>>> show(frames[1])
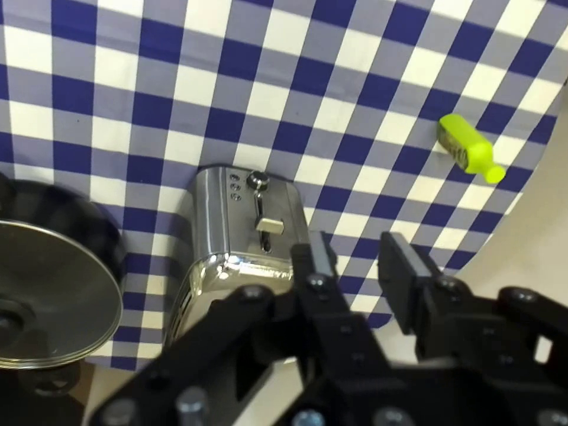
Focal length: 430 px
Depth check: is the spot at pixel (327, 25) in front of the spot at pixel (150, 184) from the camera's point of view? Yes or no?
Yes.

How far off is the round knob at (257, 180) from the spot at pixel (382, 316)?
Roughly 42.1 centimetres.

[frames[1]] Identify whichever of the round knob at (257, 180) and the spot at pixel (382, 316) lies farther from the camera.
The spot at pixel (382, 316).

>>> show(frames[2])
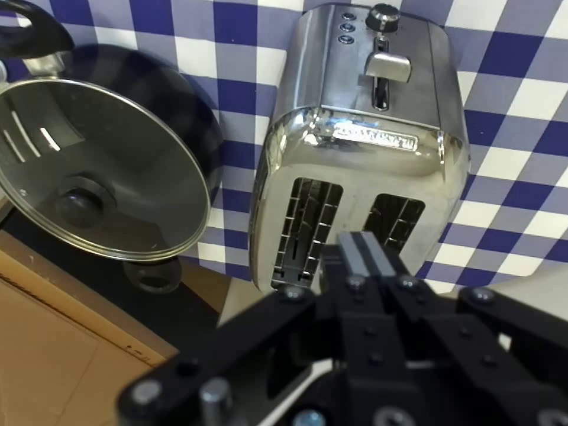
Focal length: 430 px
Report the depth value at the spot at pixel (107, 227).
Roughly 54.2 centimetres.

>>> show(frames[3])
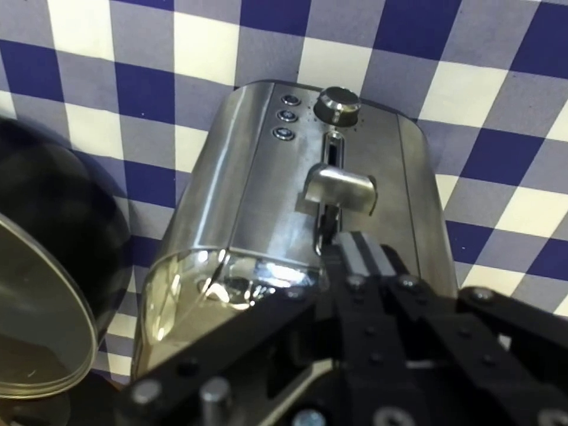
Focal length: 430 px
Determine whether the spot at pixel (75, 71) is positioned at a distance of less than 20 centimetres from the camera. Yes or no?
No.

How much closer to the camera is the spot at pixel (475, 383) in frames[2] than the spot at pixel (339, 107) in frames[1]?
45.9 centimetres.

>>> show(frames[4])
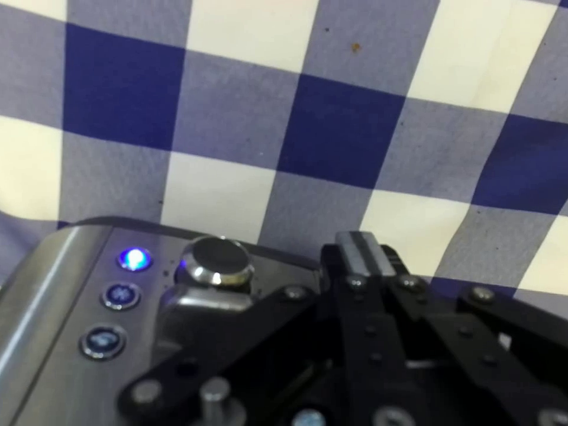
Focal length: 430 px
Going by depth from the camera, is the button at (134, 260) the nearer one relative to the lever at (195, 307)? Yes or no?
No.

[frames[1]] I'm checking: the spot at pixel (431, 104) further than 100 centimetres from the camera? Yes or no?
No.

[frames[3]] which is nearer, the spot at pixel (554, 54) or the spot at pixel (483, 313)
The spot at pixel (483, 313).

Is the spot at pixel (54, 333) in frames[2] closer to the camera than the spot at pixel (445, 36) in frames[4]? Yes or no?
No.

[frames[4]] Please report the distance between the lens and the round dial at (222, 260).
Roughly 13.4 centimetres.

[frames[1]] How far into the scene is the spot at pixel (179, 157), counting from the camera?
Roughly 55.5 centimetres.

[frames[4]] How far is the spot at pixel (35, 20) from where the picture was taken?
Roughly 16.0 centimetres.

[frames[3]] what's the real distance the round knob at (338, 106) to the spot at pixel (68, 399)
Roughly 39.5 centimetres.

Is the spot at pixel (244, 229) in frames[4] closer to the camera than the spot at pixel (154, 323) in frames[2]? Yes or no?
Yes.

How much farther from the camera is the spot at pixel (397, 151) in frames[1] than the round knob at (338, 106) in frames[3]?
35.0 centimetres.

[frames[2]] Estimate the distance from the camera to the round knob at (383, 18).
Roughly 34.6 centimetres.

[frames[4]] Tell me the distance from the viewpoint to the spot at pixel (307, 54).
Roughly 16.9 centimetres.

